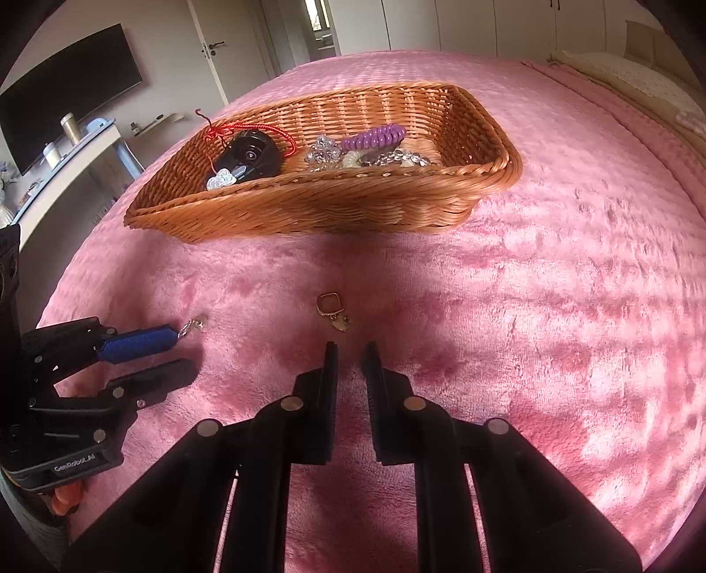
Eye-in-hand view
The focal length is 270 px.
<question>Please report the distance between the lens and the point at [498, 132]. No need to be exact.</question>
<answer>About 0.13 meters from the camera.</answer>
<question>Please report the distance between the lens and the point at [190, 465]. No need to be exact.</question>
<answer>About 0.05 meters from the camera.</answer>
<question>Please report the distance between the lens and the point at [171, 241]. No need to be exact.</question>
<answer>About 0.22 meters from the camera.</answer>
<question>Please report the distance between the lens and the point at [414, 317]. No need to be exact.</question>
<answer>About 0.14 meters from the camera.</answer>
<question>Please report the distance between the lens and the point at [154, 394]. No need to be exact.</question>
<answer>About 0.10 meters from the camera.</answer>
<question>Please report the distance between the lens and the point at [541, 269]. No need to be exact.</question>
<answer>About 0.14 meters from the camera.</answer>
